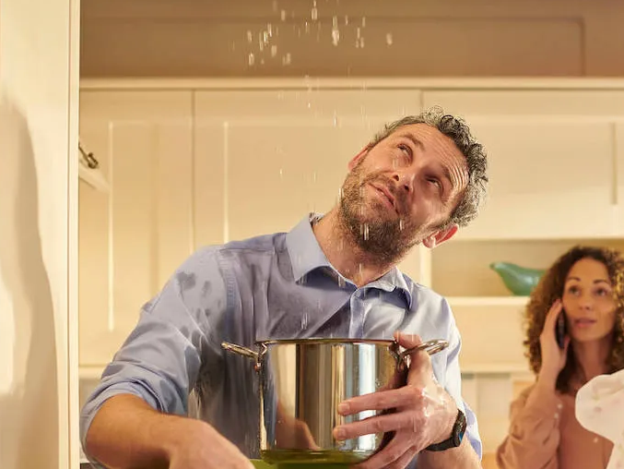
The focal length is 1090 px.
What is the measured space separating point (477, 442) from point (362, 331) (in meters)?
0.25

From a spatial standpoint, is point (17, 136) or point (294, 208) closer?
point (17, 136)

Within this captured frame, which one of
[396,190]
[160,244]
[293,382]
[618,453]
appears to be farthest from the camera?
[160,244]

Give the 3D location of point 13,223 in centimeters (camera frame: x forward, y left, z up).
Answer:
(131, 36, 1)

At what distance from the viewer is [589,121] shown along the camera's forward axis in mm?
3463

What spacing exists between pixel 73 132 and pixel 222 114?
174 cm

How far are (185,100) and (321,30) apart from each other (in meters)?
0.61

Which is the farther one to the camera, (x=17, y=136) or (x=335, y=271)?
(x=335, y=271)

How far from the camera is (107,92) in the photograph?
3.43 metres

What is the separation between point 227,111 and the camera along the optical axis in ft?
11.3

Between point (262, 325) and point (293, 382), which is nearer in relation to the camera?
point (293, 382)

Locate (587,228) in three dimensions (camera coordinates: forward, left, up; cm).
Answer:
(344, -88, 2)

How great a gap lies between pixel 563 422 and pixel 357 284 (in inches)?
50.0

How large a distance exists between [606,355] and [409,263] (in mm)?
815

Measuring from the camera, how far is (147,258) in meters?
3.40

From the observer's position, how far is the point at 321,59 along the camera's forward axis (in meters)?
3.70

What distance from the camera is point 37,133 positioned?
143cm

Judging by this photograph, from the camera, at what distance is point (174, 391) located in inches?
52.7

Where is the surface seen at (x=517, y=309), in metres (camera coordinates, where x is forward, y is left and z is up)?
(3.49, -0.67, -0.24)

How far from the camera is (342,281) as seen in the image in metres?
1.57

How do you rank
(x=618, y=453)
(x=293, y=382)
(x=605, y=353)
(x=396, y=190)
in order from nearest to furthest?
(x=293, y=382) → (x=396, y=190) → (x=618, y=453) → (x=605, y=353)

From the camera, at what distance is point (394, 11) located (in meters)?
3.78

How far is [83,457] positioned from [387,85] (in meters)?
1.66
